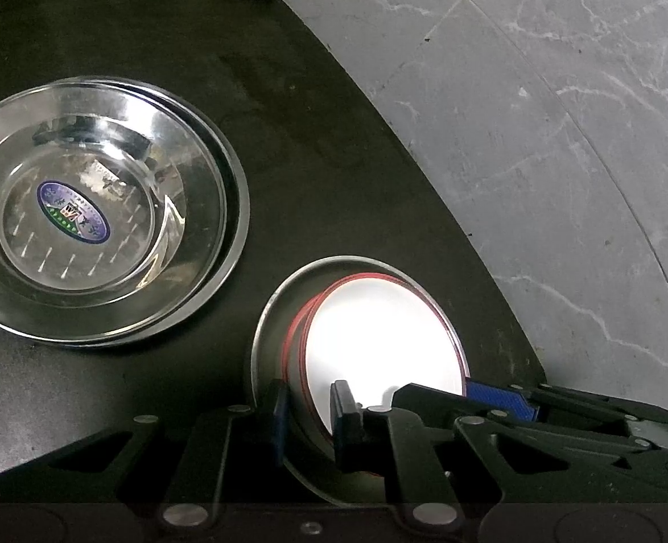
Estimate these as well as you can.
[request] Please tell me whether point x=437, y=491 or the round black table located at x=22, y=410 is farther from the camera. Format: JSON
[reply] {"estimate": "round black table located at x=22, y=410"}
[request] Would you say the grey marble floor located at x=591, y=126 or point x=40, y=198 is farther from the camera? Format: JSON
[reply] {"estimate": "grey marble floor located at x=591, y=126"}
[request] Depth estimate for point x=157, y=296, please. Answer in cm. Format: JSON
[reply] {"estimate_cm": 18.6}
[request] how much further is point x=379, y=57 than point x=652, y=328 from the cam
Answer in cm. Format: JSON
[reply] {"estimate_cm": 10.0}
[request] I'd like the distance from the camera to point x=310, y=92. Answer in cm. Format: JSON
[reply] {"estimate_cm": 35.6}
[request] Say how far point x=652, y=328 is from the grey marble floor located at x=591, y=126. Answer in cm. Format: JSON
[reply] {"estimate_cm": 16.9}
